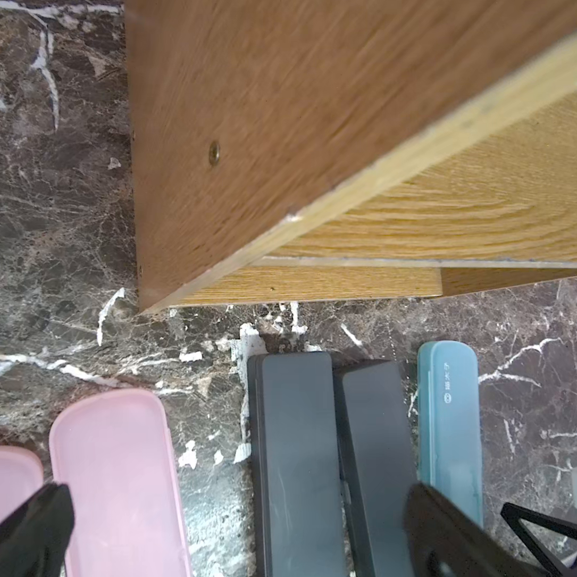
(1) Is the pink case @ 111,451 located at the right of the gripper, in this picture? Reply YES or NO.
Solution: NO
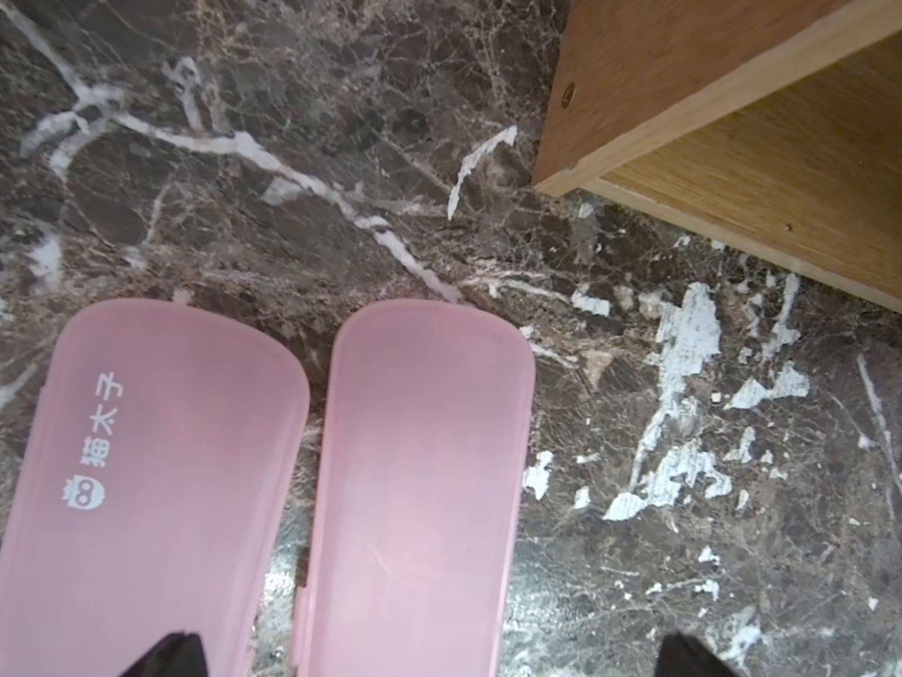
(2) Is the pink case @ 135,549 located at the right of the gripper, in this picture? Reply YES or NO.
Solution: NO
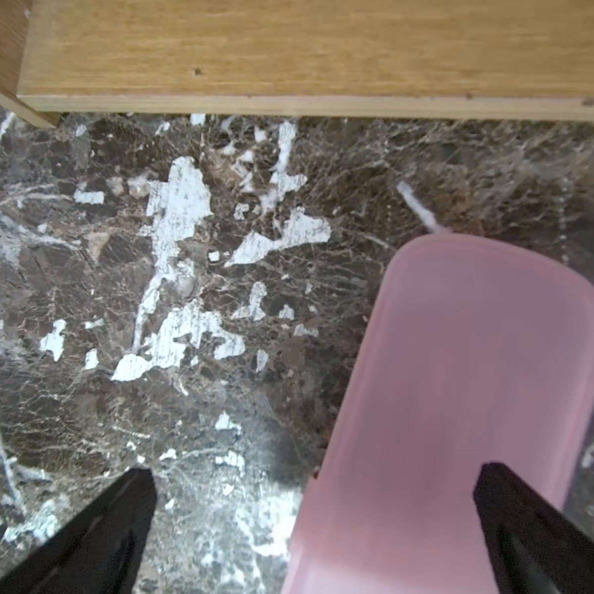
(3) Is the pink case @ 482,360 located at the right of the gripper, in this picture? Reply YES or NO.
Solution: YES
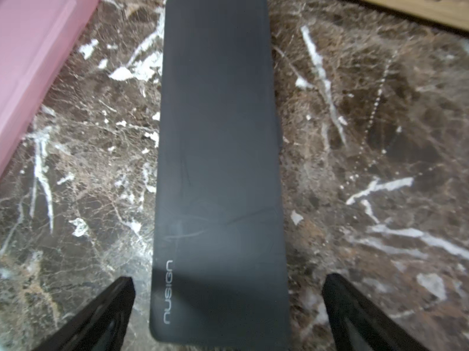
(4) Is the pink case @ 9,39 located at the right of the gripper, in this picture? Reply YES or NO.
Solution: NO
